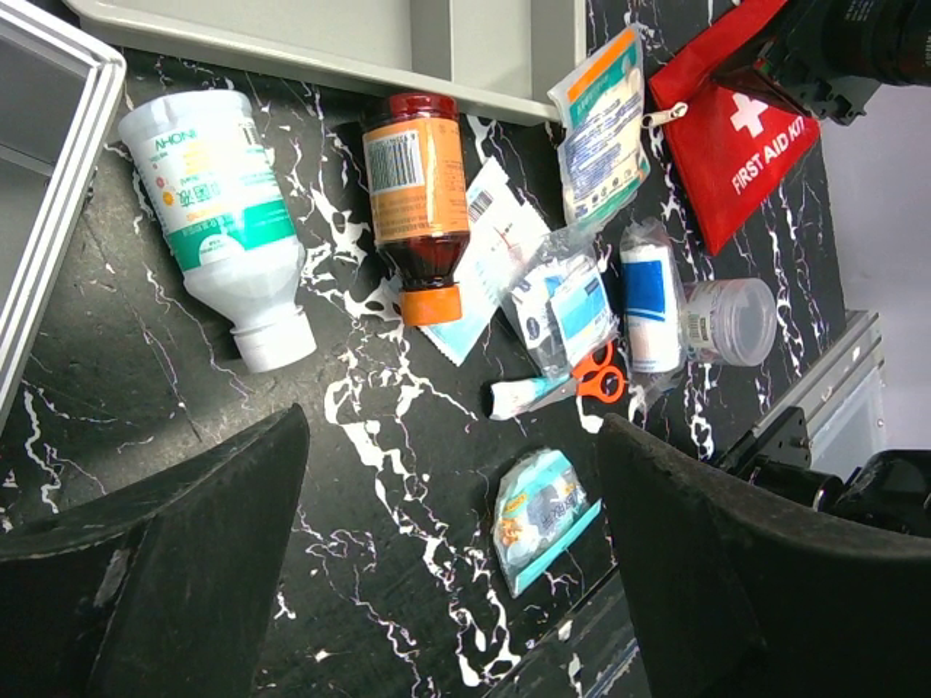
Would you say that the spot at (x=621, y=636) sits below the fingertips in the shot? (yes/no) Yes.
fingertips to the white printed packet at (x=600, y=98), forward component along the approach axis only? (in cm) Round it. 23 cm.
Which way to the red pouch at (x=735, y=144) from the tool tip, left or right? Right.
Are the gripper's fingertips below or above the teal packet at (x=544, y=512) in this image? Above.
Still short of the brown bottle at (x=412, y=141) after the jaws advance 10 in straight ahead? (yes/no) No.
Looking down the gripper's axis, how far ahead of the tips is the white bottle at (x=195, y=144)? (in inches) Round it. 4 in.
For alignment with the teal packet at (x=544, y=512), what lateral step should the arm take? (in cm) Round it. Right: 5 cm.
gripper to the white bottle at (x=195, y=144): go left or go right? Left.
